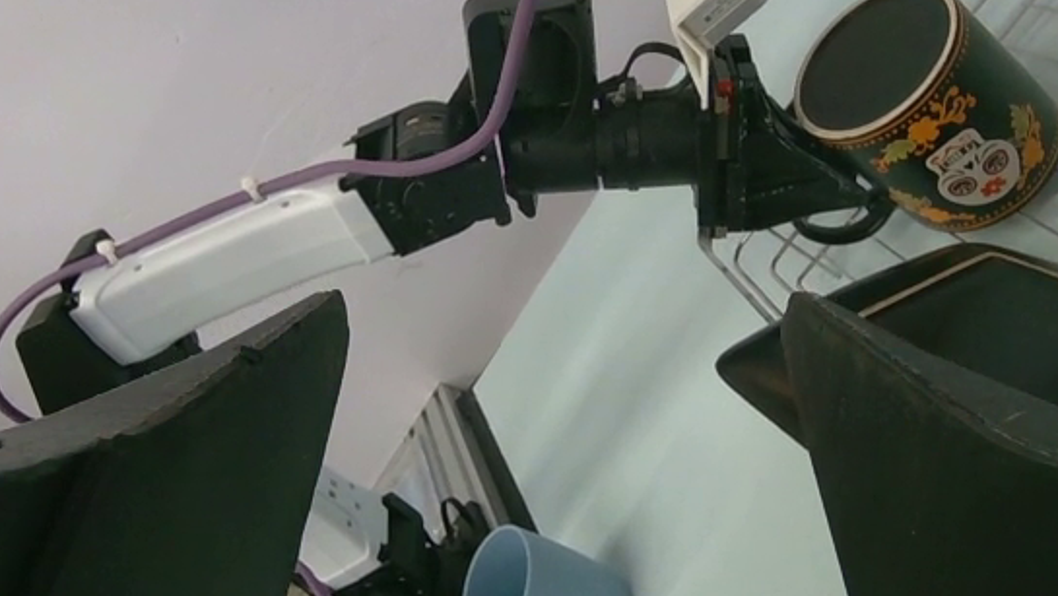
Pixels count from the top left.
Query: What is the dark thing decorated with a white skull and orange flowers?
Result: It is a mug with a colorful painted design.
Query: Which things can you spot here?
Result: Robot arm, gripper fingers, skull mug, black dish, wire rack, blue cup, purple cable
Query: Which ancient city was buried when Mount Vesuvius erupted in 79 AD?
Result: The Roman city of Pompeii was buried by the eruption.
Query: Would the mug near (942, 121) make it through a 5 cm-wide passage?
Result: No
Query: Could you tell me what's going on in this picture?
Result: A black and white robot arm reaches toward a decorated mug on a wire rack, seen from between two dark gripper fingers, with a light blue cup below.
